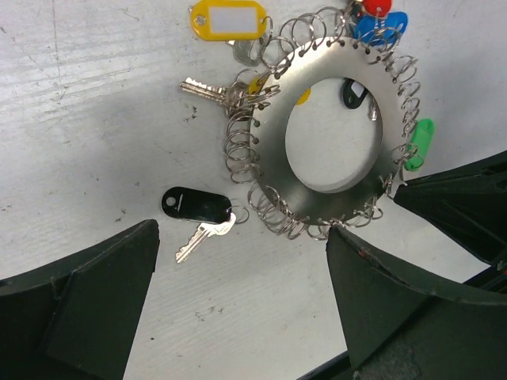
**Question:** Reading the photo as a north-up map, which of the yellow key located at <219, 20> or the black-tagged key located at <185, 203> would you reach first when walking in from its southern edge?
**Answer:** the black-tagged key

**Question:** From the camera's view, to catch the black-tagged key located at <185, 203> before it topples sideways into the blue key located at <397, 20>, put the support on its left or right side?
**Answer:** right

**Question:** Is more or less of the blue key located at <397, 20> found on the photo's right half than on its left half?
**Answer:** more

